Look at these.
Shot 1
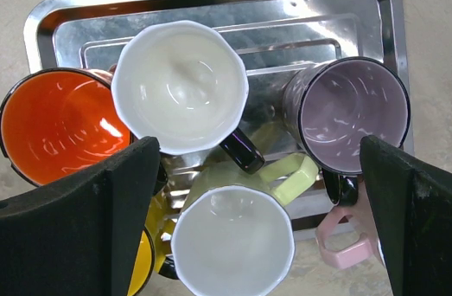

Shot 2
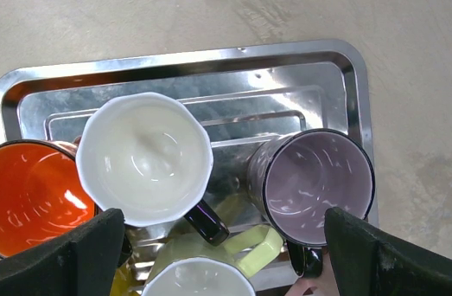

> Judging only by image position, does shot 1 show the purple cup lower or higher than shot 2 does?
higher
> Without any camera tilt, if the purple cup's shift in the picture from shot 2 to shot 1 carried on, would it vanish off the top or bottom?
top
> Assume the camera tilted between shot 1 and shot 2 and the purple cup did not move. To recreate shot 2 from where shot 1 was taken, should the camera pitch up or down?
up
